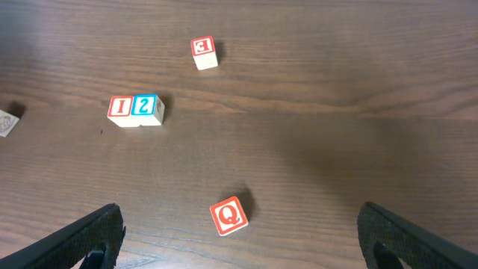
The gripper should point straight at the cube at (203, 48). How far must it move in each in-plane direction (mm)? Reply in plain English.
Answer: I'd say 46 mm left and 40 mm up.
gripper to the pale block at (120, 116): go left or go right? Reply in plain English.
Answer: Left.
How far does the TCP still need to travel forward to reach the level of the cube at (203, 48) (mm)? Reply in plain English.
Answer: Approximately 271 mm.
How far forward must the end effector still travel before its fingertips draw even with the pale block at (120, 116) (mm)? Reply in plain English.
Answer: Approximately 205 mm.
